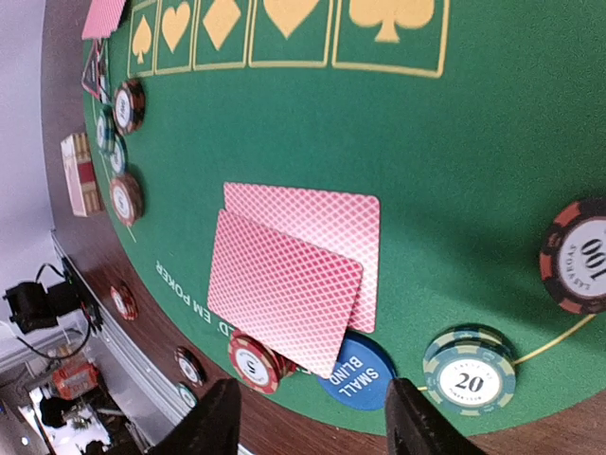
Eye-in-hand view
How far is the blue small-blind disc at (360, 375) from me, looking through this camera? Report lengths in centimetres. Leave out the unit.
14.4
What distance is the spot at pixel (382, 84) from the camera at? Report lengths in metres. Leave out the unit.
0.105
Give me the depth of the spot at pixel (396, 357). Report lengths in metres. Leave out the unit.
0.134
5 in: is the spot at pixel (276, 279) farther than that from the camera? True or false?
true
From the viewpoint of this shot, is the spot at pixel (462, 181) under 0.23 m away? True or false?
true
